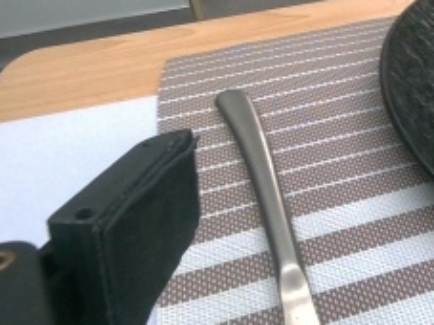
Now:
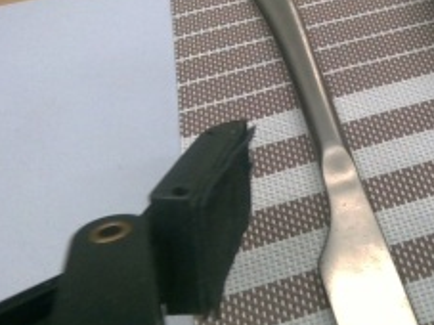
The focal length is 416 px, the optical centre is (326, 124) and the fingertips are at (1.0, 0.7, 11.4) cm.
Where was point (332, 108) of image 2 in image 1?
[290, 227]
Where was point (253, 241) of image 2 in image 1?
out of view
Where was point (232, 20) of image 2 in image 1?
[209, 143]
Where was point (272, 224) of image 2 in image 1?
out of view
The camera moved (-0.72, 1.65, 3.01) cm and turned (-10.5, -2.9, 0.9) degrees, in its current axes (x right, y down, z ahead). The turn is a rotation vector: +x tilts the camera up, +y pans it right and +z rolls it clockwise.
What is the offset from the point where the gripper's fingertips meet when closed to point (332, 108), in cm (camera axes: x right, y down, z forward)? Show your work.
Match in image 1: (290, 227)
Lens distortion: small
Without the rotation = (290, 227) rotated by (10.5, 2.9, -0.9) degrees = (313, 149)
Shift in y = 149 - 108 = 41 px
Pixels from centre = 149 - 124 = 25 px
Depth = (focal length · move down - pixels from centre · move ahead) / shift = (416 · 1.65 - 25 · 3.01) / 41 = (686.4 - 75.25) / 41 = 611.15 / 41 = 14.9 cm
Right of the camera = (x - centre x) · depth / focal length = (332 - 326) · 14.9 / 416 = 0.2 cm
Down from the camera = (y - centre y) · depth / focal length = (108 - 124) · 14.9 / 416 = -0.6 cm
From the fingertips = (right, down, depth) - fingertips = (0.2, -0.6, 14.9) - (1.0, 0.7, 11.4) = (-0.8, -1.3, 3.5) cm
Would the fingertips close on that exact spot? no
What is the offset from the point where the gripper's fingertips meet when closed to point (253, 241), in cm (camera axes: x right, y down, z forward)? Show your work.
Match in image 1: out of view, so can't triangulate
Depth ≈ 12.5 cm
Right of the camera = (x - centre x) · depth / focal length = (253 - 326) · 12.5 / 416 = -2.2 cm
Down from the camera = (y - centre y) · depth / focal length = (241 - 124) · 12.5 / 416 = 3.5 cm
From the fingertips = (right, down, depth) - fingertips = (-2.2, 3.5, 12.5) - (1.0, 0.7, 11.4) = (-3.2, 2.8, 1.1) cm
Would the fingertips close on that exact spot? no
